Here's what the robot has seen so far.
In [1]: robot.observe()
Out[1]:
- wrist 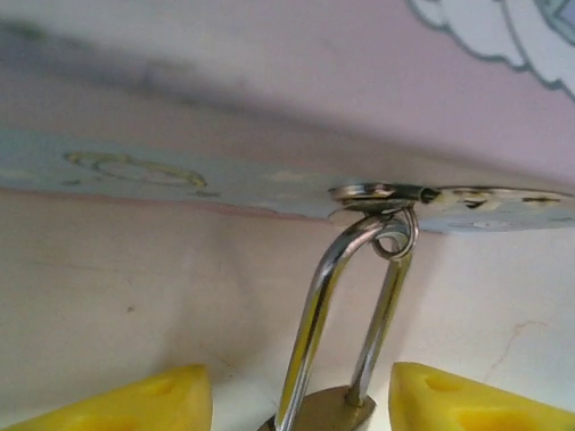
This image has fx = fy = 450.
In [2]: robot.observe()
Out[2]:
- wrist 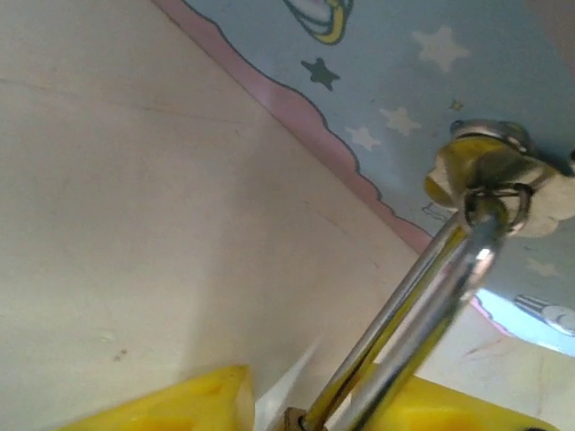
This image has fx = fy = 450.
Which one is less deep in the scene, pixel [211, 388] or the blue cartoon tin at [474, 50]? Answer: the blue cartoon tin at [474, 50]
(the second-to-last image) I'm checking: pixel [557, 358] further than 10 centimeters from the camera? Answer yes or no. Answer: yes
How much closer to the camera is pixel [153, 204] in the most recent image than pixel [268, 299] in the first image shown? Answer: 2.8 centimeters
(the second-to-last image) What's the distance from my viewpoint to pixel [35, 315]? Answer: approximately 8.4 centimeters
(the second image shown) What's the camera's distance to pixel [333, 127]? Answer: approximately 7.9 centimeters
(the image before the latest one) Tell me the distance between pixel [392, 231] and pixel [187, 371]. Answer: approximately 4.8 centimeters
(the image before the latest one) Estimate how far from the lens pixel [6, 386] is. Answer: approximately 8.1 centimeters
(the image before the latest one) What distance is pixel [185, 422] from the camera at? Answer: approximately 7.6 centimeters
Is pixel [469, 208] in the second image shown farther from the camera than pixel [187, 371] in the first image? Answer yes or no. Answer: no
